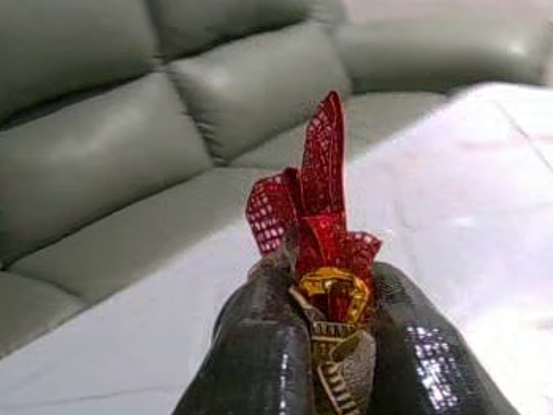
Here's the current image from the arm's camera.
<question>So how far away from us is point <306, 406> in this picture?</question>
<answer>~6.1 cm</answer>
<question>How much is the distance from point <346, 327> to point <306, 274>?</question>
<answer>~0.8 cm</answer>
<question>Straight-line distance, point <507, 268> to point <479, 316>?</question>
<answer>~5.3 cm</answer>
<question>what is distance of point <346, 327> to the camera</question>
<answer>~7.7 cm</answer>
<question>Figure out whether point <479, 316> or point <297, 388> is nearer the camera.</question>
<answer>point <297, 388></answer>
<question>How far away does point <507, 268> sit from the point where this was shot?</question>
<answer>~37.5 cm</answer>
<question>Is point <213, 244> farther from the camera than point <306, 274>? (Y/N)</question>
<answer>Y</answer>
